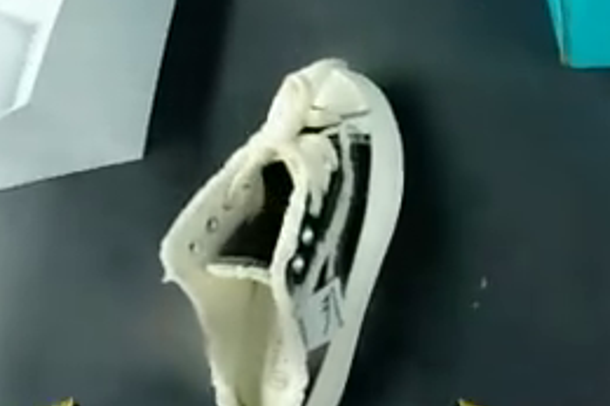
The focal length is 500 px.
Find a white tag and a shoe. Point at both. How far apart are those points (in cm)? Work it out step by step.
White tag: at (322, 317), depth ≈ 28.7 cm
Shoe: at (306, 210), depth ≈ 27.0 cm
Difference across the image ≈ 6.3 cm
Depth difference = 28.7 − 27.0 = 1.7 cm
Straight-line distance = √(difference across the image² + depth difference²) = √(6.3² + 1.7²) = 6.5 cm
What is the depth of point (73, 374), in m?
0.467
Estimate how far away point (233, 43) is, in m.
0.450
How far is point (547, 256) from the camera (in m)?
0.273
